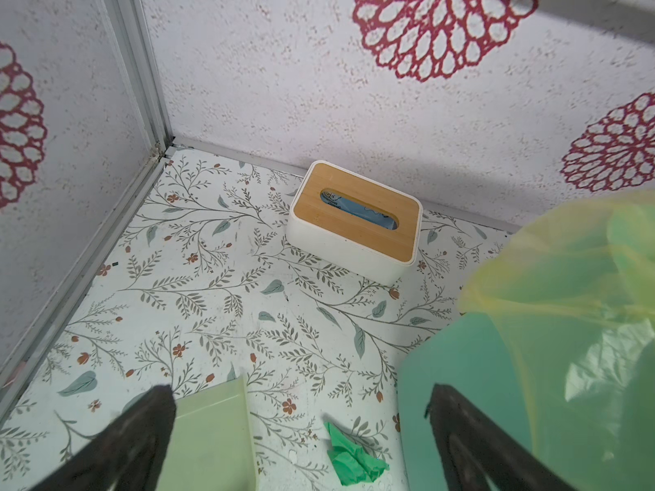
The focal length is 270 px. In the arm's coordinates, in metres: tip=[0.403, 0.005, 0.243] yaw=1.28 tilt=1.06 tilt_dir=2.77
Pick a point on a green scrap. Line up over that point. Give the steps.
Green scrap: at (356, 467)
Going straight down, the gripper lands at: (267, 429)
Gap right in the picture ≈ 0.092 m
Gap up in the picture ≈ -0.032 m
Picture right, in the arm's axes = (cos(yaw), sin(yaw)) = (cos(1.28), sin(1.28)) = (0.287, 0.958)
Picture up, in the arm's axes = (-sin(yaw), cos(yaw)) = (-0.958, 0.287)
Move = gap right · picture right + gap up · picture up = 0.092 · (0.287, 0.958) + (-0.032) · (-0.958, 0.287) = (0.057, 0.079) m
Target = tip + move = (0.403, 0.005) + (0.057, 0.079) = (0.460, 0.084) m
Distance to move = √(0.057² + 0.079²) = 0.097 m
Already lined up (within 0.02 m)? 0.097 ≥ 0.02, so no
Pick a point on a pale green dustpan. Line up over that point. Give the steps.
Pale green dustpan: at (209, 461)
Going straight down, the gripper lands at: (267, 429)
Gap right in the picture ≈ -0.055 m
Gap up in the picture ≈ -0.025 m
Picture right, in the arm's axes = (cos(yaw), sin(yaw)) = (cos(1.28), sin(1.28)) = (0.287, 0.958)
Picture up, in the arm's axes = (-sin(yaw), cos(yaw)) = (-0.958, 0.287)
Move = gap right · picture right + gap up · picture up = -0.055 · (0.287, 0.958) + (-0.025) · (-0.958, 0.287) = (0.008, -0.060) m
Target = tip + move = (0.403, 0.005) + (0.008, -0.060) = (0.411, -0.055) m
Distance to move = √(0.008² + (-0.060)²) = 0.061 m
Already lined up (within 0.02 m)? 0.061 ≥ 0.02, so no
